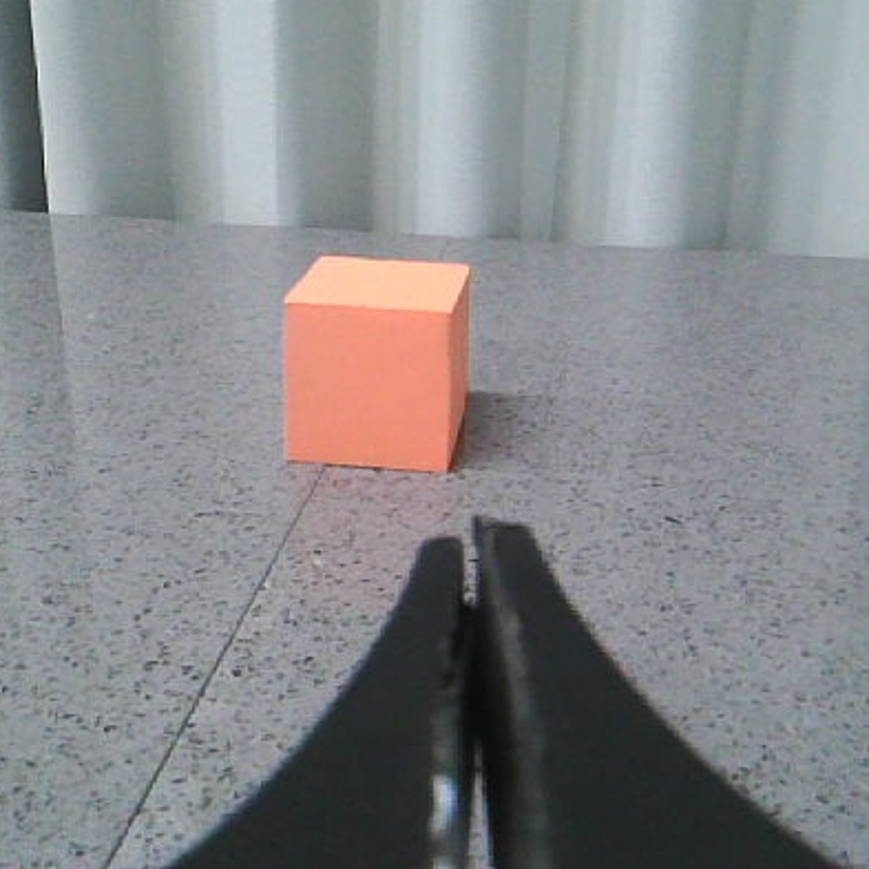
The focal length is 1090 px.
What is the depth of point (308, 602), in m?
0.315
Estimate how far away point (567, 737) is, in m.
0.075
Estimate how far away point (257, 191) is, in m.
0.734
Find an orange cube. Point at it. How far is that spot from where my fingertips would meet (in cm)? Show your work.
Where the fingertips would meet: pixel (485, 611), depth ≈ 11.7 cm
Orange cube: pixel (379, 361), depth ≈ 38.5 cm
Ahead = object depth − fingertip depth = 38.5 − 11.7 = 26.8 cm
Right of the fingertips ≈ -3.1 cm
Down from the fingertips ≈ -1.5 cm
Total distance = √(ahead² + right² + down²) = √(26.8² + (-3.1)² + (-1.5)²) = 27.0 cm
